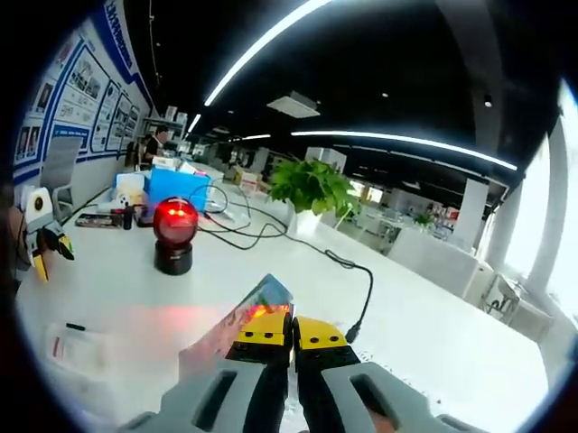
Measured from the camera, pixel <312, 224> is 76.7 centimeters away.
From where the picture was taken, pixel <379, 200> is about 503.5 centimeters away.
Straight-line distance, pixel <338, 240> to pixel <312, 224>: 16.0 centimeters.
The distance between the lens and pixel <312, 181> is 66.7 centimeters.
In the real scene, pixel <163, 347> and pixel <442, 208> are separated by 588.0 centimeters, point to point.
